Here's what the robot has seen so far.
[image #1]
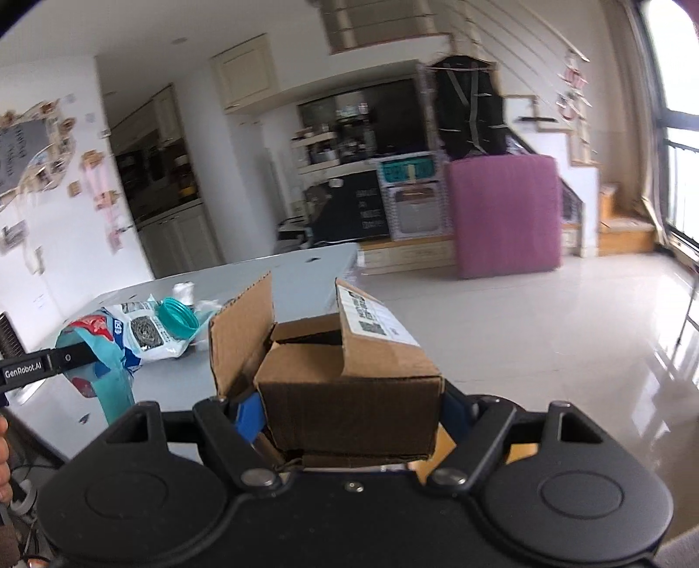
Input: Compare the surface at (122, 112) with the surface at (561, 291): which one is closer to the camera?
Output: The surface at (561, 291) is nearer.
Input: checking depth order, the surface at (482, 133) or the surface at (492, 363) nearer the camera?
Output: That would be the surface at (492, 363).
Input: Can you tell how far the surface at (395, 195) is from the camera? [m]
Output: The camera is 2.10 metres from the surface at (395, 195).
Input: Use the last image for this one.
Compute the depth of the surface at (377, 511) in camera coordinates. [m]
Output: Depth: 0.05 metres.
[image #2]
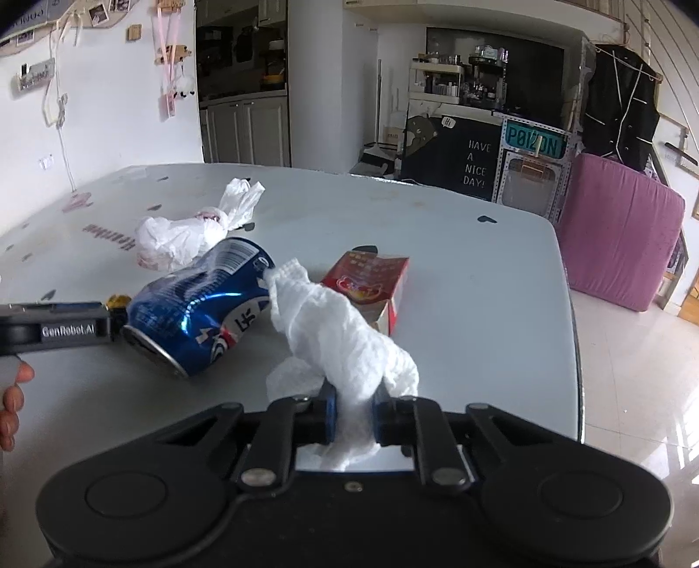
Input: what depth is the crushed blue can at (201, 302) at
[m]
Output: The camera is 0.17 metres from the crushed blue can at (201, 302).
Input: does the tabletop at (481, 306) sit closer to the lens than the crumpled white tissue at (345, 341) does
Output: No.
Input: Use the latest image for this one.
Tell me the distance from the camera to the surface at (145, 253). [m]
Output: Estimated at 0.24 metres.
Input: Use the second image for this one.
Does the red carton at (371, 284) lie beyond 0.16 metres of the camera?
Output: Yes.
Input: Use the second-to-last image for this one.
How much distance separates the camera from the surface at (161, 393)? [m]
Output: 0.40 metres.
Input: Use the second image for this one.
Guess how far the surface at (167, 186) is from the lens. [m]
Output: I'd estimate 0.56 metres.
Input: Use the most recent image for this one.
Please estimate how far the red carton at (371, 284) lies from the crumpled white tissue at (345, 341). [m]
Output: approx 0.13 metres
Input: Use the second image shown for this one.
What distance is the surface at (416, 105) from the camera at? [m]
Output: Depth: 1.73 metres.
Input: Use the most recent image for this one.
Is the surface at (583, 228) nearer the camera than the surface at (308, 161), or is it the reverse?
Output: Closer: the surface at (583, 228)
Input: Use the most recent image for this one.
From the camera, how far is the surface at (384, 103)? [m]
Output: Roughly 2.12 metres from the viewpoint.
